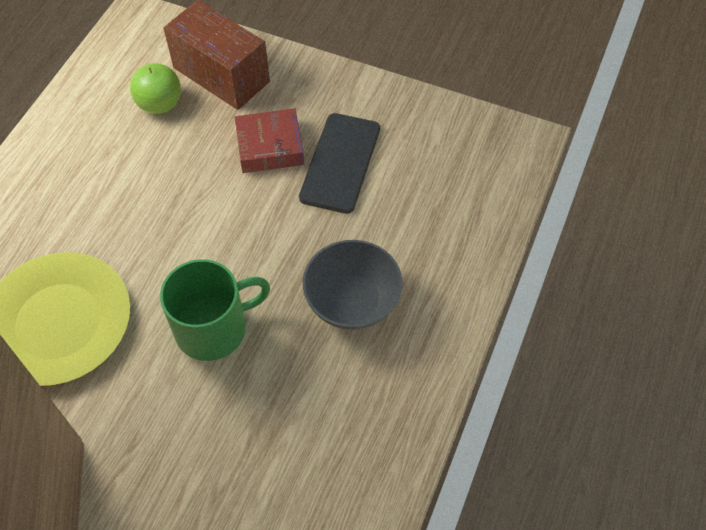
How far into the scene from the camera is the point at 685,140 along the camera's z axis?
2.257m

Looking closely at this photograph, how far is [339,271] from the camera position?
1.073 m

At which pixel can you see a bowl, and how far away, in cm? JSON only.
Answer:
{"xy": [352, 284], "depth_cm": 107.0}

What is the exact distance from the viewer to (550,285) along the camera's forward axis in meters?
2.043

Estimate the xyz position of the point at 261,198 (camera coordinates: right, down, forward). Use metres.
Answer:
(-0.118, -0.086, 1.140)

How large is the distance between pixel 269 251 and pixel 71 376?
276 millimetres

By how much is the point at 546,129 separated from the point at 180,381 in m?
0.586

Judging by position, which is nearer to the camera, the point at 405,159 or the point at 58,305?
the point at 58,305

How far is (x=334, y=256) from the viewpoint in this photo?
106.5 centimetres

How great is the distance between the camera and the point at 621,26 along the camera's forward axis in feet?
3.095

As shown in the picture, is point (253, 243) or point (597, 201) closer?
point (253, 243)

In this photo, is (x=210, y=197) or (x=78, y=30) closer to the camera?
(x=210, y=197)

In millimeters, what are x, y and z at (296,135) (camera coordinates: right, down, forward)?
(-74, -169, 1157)

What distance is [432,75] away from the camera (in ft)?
7.777

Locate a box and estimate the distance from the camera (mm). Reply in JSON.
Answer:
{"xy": [269, 140], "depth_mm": 1153}

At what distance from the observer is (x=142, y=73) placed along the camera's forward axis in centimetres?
116.8

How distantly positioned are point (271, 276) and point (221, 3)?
1639 mm

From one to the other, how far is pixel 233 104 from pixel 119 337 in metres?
0.372

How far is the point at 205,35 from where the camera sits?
1.177m
